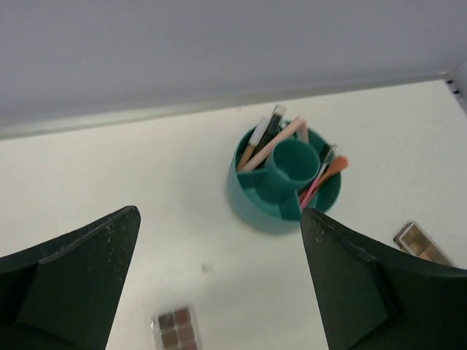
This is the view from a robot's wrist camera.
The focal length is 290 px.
### Versus the white-tipped stick seen at <258, 133>, is the orange stick seen at <334, 170> further right or further left in the image?
right

### Relative to the white-tipped stick seen at <258, 133>, where is the bright pink stick seen at <309, 194> along the camera's left/right, up/down and forward/back axes?
0.069 m to the right; 0.081 m down; 0.002 m forward

### Assess: does a 0.29 m forward motion of the gripper take the fingertips past the orange stick seen at <334, 170>? True or false?
true

### Which way do you shift the gripper sideways to narrow the gap between it and the round teal cup seen at <281, 196>?
right

